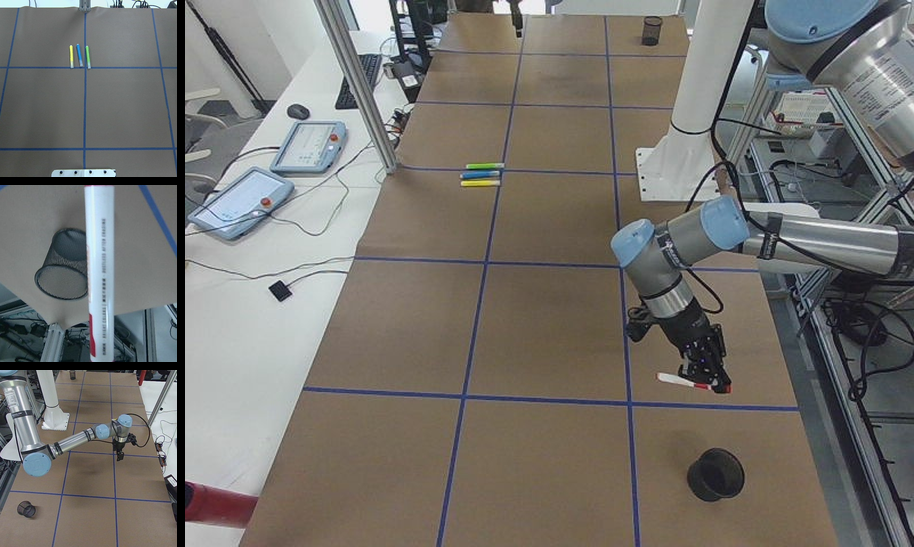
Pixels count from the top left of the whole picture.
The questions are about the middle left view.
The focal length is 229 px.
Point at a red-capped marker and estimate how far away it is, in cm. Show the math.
Position in the image: (99, 270)
Opposite edges: (87, 273), (114, 273)
Span in pixels = 114 - 87 = 27 px
Real span: about 1.4 cm
Depth = focal length * real span / span in pixels = 229 * 1.4 / 27 = 11.9 cm
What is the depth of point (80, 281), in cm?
40.0
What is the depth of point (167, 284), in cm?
47.5
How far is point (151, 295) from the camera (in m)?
0.51
